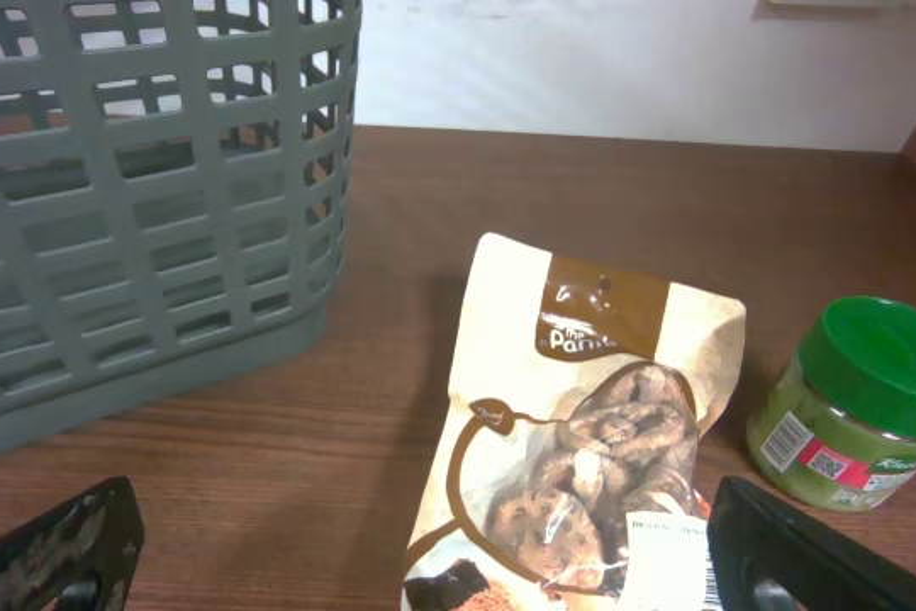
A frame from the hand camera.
If a sheet were pulled sideways across the picture so it covered the green-lidded jar before the crinkled pouch, which side would it come from, left or right? right
To increase the gap between the crinkled pouch and the green-lidded jar by moving only the crinkled pouch, do I sweep it left or right in the image? left
